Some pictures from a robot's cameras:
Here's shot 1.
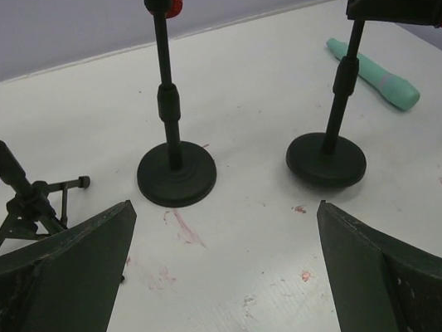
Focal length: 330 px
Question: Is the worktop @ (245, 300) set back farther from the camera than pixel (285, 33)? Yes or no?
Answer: No.

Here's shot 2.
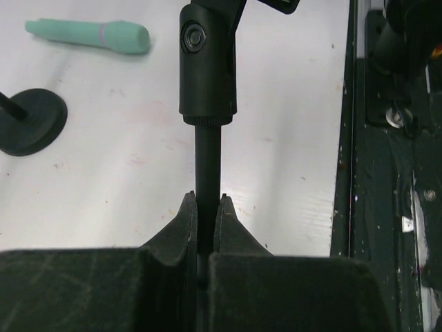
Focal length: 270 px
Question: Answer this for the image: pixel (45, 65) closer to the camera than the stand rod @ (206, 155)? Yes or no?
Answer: No.

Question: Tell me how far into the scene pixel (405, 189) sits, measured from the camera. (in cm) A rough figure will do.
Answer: Around 29cm.

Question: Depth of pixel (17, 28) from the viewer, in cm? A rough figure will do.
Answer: Roughly 50cm from the viewpoint.

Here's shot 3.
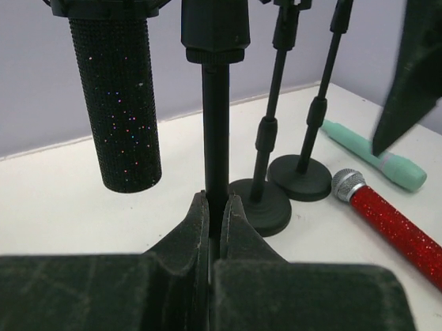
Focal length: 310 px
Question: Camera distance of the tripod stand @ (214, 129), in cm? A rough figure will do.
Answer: Roughly 12cm from the viewpoint.

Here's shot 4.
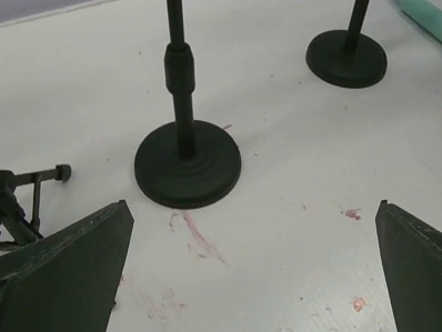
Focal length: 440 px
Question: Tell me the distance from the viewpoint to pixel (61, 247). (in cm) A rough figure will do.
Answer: The camera is 11cm from pixel (61, 247).

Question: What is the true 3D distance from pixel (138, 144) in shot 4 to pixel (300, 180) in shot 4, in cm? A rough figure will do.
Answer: That's roughly 18cm.

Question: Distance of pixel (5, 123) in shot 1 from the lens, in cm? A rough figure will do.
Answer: About 53cm.

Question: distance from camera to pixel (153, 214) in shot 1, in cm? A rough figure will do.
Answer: The depth is 42cm.

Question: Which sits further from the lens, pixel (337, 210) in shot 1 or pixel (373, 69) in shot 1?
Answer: Pixel (373, 69) in shot 1 is deeper.

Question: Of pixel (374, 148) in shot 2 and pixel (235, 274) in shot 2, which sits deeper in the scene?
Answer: Pixel (374, 148) in shot 2 sits farther back.

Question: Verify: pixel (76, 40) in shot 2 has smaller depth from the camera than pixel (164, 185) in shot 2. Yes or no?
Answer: No.

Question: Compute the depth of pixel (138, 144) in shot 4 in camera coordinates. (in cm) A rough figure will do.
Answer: 49cm.

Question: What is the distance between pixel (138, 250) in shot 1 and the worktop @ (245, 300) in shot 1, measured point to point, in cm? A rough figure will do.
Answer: I get 14cm.

